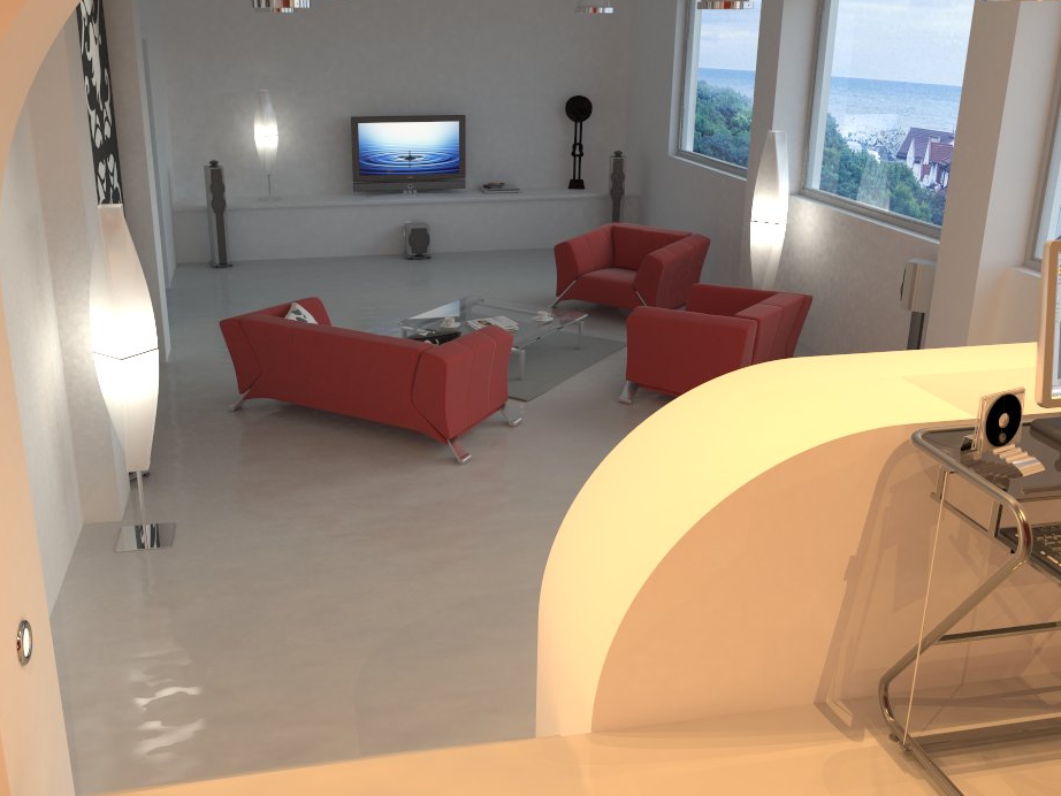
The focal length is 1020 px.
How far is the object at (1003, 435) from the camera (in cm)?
214.9
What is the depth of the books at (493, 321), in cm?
818.7
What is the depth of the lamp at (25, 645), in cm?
236.3
